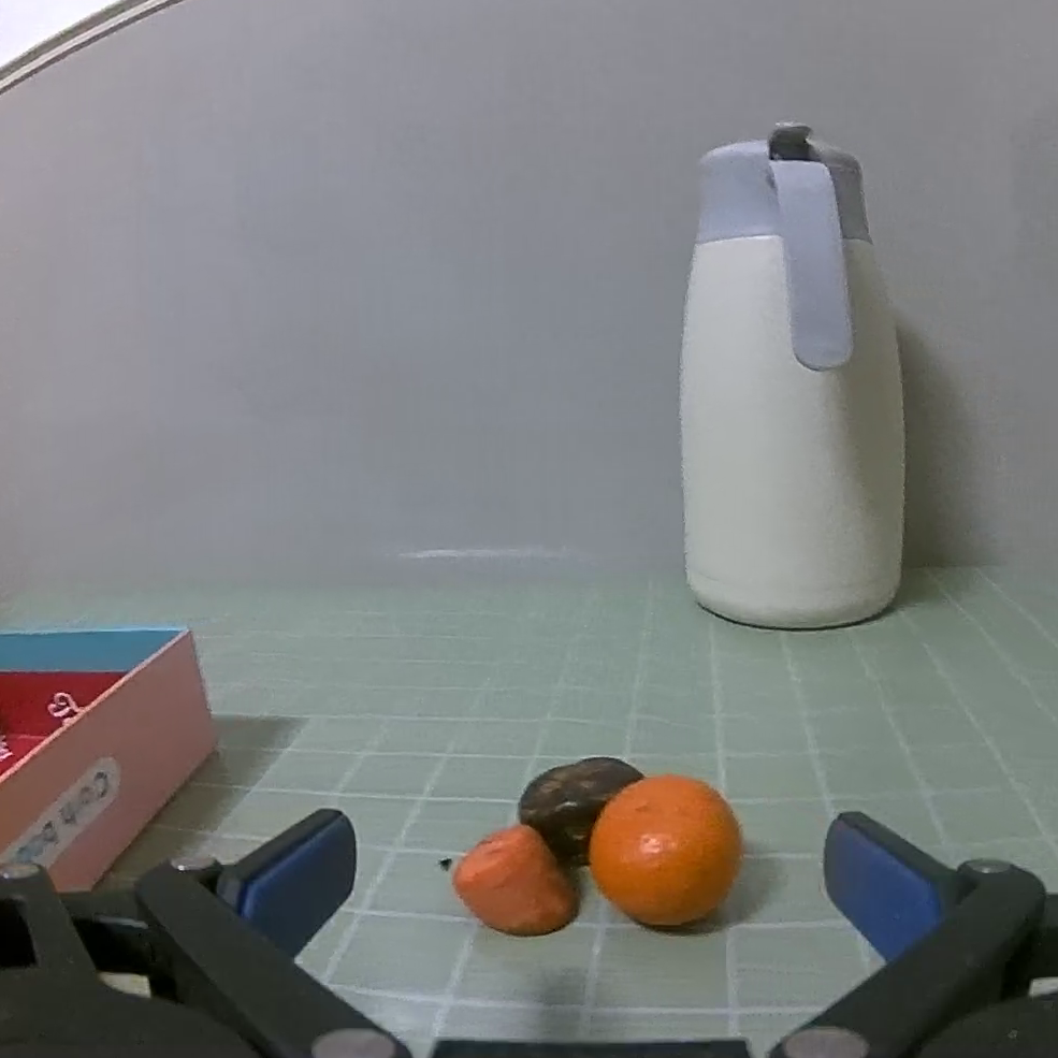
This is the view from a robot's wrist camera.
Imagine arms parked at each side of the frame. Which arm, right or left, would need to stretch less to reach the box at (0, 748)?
Left.
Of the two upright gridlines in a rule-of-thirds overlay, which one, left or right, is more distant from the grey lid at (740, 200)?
Left.
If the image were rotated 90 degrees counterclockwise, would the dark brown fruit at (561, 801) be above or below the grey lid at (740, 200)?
Below.
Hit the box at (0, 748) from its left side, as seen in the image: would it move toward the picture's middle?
Yes.
